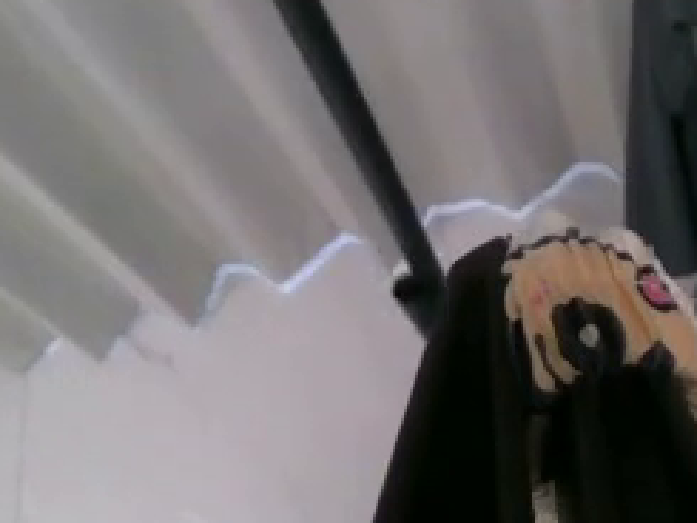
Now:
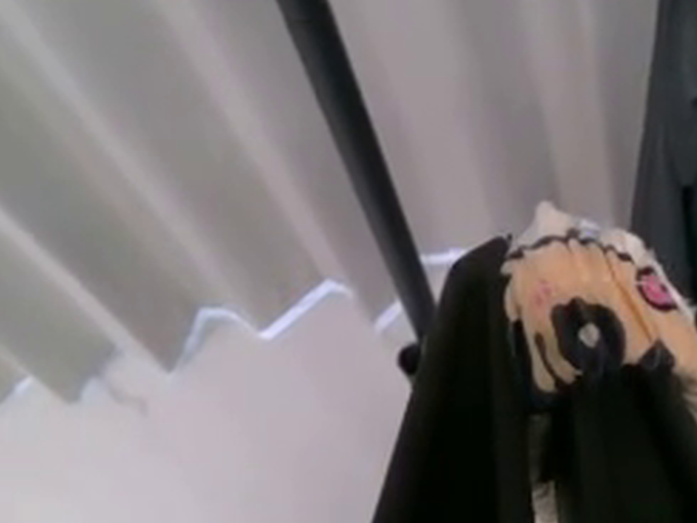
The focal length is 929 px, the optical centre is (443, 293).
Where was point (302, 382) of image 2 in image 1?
[324, 333]
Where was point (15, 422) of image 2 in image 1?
[49, 382]
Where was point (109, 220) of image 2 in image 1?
[126, 180]
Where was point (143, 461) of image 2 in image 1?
[173, 416]
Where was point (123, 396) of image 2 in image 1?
[150, 354]
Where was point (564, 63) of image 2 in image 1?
[567, 3]
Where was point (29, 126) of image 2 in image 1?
[43, 90]
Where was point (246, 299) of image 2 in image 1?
[264, 254]
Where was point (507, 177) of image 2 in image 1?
[517, 122]
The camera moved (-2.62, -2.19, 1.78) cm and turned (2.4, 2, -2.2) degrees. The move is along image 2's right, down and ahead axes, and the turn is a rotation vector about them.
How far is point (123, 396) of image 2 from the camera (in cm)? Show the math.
In image 1: (150, 354)
Lens distortion: small
Corrected for the turn = (150, 354) rotated by (-2.4, -2, 2.2) degrees = (110, 382)
Shift in y = 382 - 396 = -14 px
Pixels from centre = 382 - 293 = 89 px
Depth = (focal length · move down - pixels from centre · move ahead) / shift = (929 · (-2.19) - 89 · 1.78) / (-14) = (-2034.51 - 158.42) / (-14) = -2192.93 / (-14) = 156.6 cm
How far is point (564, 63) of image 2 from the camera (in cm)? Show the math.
In image 1: (567, 3)
Lens distortion: small
Corrected for the turn = (567, 3) rotated by (-2.4, -2, 2.2) degrees = (543, 51)
Shift in x = 543 - 564 = -21 px
Pixels from centre = 543 - 443 = 100 px
Depth = (focal length · move right - pixels from centre · move ahead) / shift = (929 · (-2.62) - 100 · 1.78) / (-21) = (-2433.98 - 178) / (-21) = -2611.98 / (-21) = 124.4 cm
